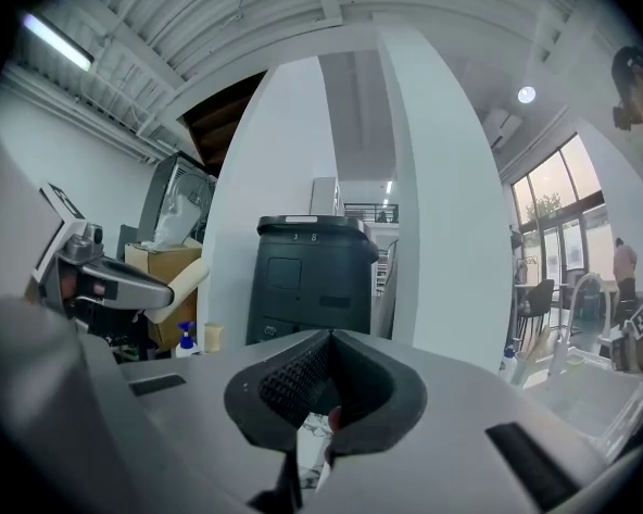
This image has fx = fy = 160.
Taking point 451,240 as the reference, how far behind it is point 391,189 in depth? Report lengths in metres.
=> The gap is 5.01 m.
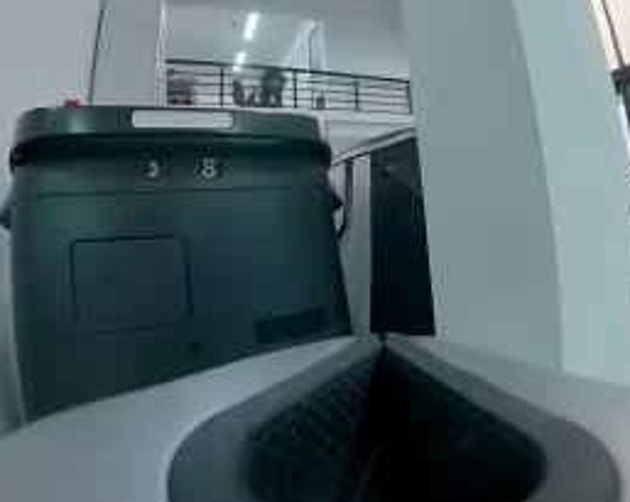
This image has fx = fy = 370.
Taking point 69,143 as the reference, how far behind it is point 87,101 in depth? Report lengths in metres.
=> The gap is 0.91 m.
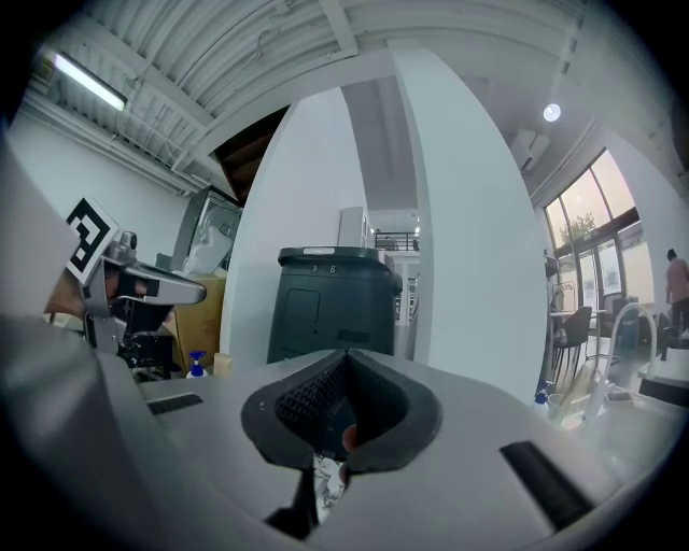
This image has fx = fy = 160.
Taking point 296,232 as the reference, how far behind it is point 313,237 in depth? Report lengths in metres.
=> The gap is 0.23 m.
